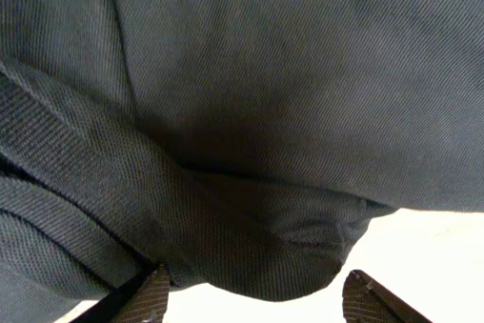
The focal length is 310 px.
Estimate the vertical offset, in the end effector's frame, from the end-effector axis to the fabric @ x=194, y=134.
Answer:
Up 3.8 cm.
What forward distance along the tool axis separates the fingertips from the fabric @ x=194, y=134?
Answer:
2.7 cm.
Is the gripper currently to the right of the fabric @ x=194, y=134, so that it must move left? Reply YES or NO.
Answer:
YES.
